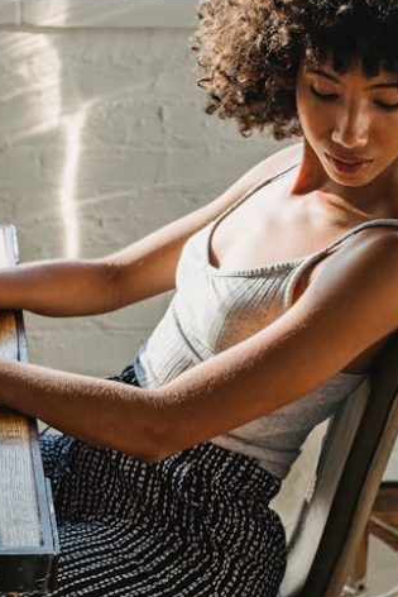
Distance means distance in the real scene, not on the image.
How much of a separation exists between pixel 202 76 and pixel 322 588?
802 millimetres

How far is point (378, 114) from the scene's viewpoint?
69.6 inches

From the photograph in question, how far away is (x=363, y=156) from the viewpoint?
5.79 feet

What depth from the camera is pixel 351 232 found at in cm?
172

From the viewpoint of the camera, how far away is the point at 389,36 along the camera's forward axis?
1733 millimetres

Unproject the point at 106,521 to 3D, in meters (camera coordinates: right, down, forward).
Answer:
(-0.11, 0.27, 1.77)

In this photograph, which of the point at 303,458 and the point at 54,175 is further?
the point at 54,175

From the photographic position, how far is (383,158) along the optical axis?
1784 millimetres

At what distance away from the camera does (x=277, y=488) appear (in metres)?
1.80

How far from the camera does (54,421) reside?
5.21 feet

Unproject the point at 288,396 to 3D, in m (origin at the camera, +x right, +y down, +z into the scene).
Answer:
(0.10, 0.11, 1.64)

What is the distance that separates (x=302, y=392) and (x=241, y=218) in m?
0.38

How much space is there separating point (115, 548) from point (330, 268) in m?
0.41

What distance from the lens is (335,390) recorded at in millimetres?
1748

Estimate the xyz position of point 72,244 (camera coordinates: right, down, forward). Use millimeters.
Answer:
(-243, -103, 2882)

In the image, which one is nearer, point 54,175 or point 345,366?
point 345,366

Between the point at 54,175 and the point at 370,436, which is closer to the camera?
the point at 370,436

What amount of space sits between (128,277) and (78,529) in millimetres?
432

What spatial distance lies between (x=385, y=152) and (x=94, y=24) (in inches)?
43.4

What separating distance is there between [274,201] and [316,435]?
12.2 inches

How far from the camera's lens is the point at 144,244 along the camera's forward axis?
2.09m
